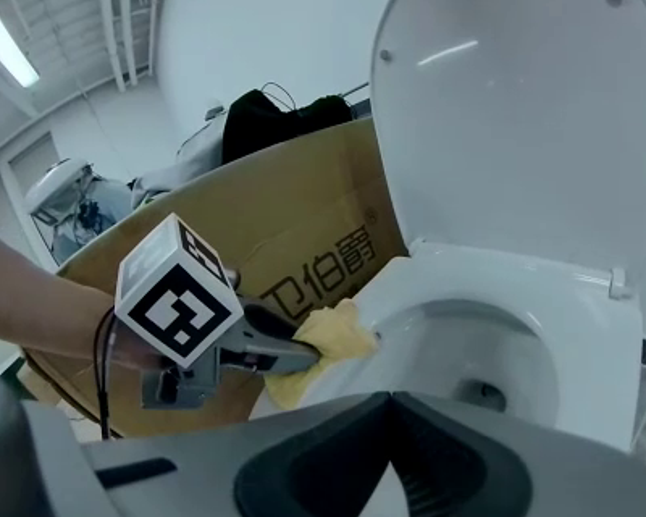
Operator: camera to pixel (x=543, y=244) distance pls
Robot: ~209 millimeters
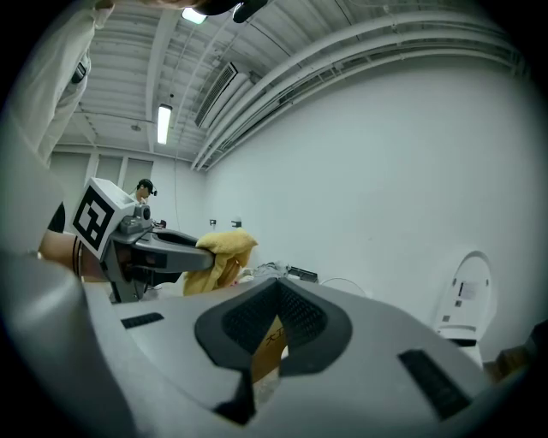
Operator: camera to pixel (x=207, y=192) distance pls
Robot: ~3092 millimeters
